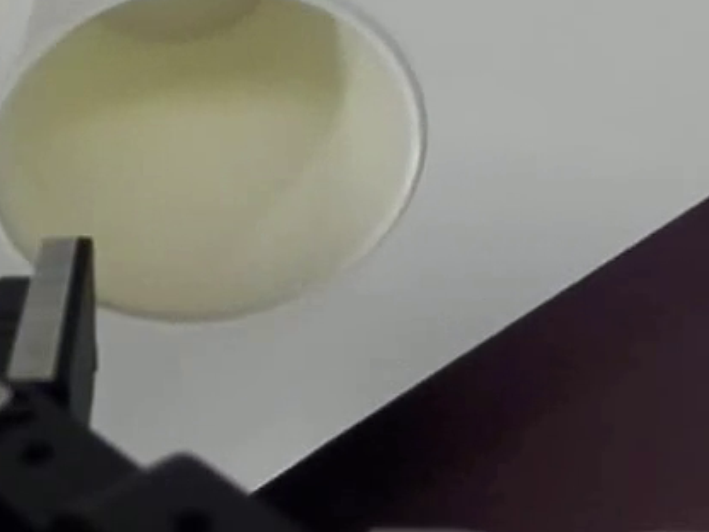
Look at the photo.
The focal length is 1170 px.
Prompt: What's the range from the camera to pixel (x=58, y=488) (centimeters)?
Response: 10.1 centimeters

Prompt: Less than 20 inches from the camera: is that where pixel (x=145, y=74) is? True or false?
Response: True

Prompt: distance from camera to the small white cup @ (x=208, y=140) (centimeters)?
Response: 25.6 centimeters

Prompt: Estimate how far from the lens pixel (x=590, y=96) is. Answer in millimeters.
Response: 324 millimeters

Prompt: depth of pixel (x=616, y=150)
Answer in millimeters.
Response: 339 millimeters

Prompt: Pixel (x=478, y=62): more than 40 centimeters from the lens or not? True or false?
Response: False

